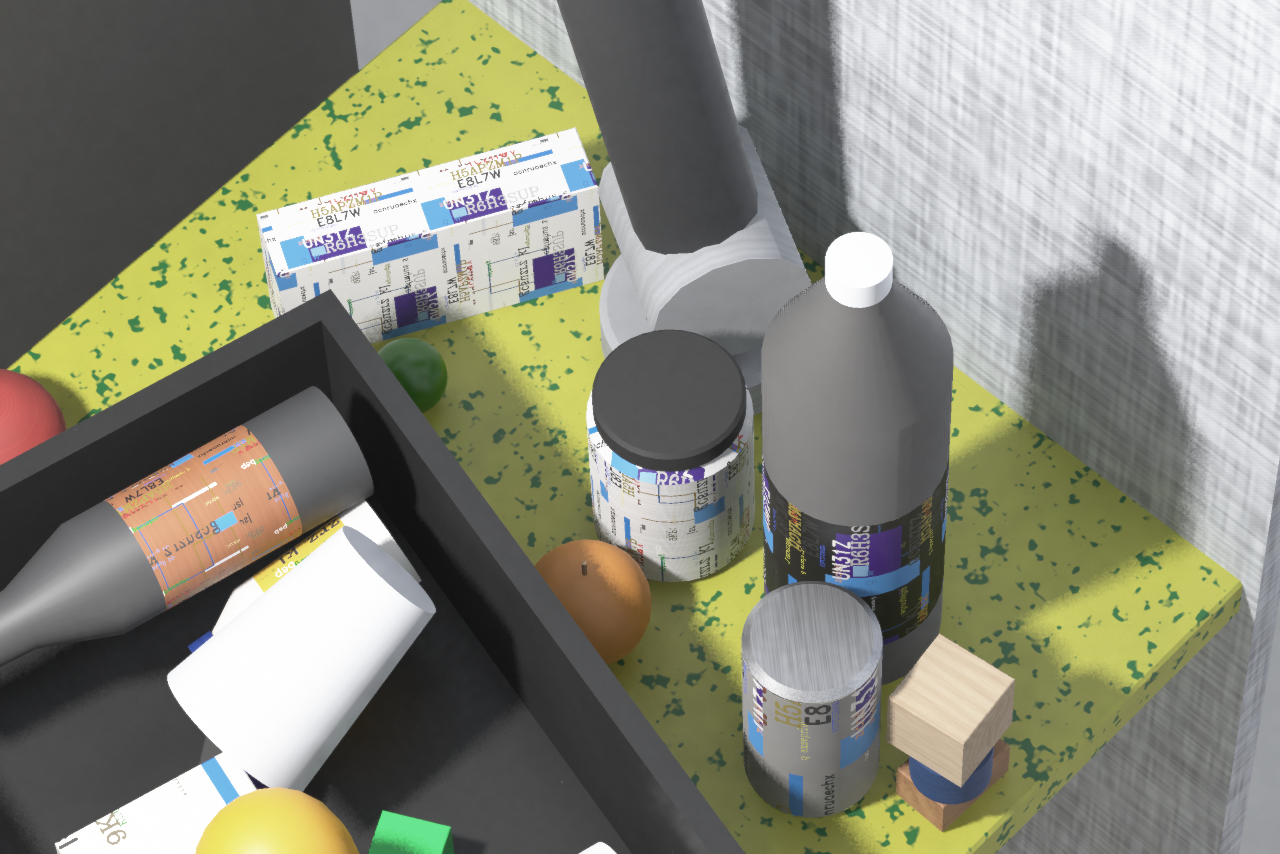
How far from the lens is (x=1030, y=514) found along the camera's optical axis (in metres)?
2.521

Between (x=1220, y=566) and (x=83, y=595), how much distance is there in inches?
22.39

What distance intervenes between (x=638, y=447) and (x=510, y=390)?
17.5 cm

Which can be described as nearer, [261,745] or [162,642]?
[261,745]

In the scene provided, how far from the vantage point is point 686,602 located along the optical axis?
2.499 metres

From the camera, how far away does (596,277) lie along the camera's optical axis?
259.9 centimetres

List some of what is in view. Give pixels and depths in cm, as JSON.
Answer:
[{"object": "cup", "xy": [303, 659], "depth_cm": 232.8}, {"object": "ball", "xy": [417, 370], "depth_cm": 253.2}]

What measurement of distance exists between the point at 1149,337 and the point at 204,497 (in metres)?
0.456

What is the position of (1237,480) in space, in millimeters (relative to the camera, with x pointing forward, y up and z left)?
(2430, -26, -289)

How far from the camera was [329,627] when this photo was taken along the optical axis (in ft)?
7.638

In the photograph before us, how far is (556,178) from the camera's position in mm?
2535

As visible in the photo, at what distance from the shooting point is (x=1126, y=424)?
247.5 cm

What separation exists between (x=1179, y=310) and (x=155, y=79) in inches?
26.22

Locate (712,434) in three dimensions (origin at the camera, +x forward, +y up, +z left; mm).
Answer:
(2412, -4, -35)

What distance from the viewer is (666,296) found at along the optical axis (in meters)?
2.459

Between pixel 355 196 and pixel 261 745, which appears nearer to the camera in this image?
pixel 261 745

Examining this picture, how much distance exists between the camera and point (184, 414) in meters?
2.444
